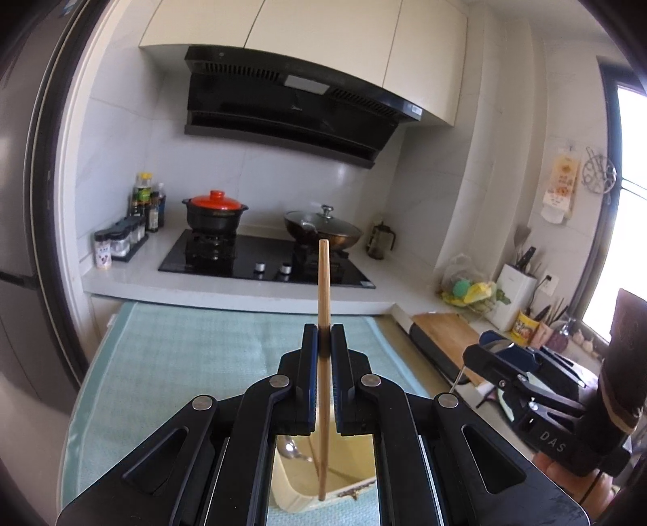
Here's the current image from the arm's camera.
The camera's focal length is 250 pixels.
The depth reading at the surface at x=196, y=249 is seventy-nine centimetres.
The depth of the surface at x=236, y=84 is seventy-one centimetres.
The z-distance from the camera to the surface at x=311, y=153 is one hundred ten centimetres.
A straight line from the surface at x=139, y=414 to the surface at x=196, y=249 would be sixty centimetres long.
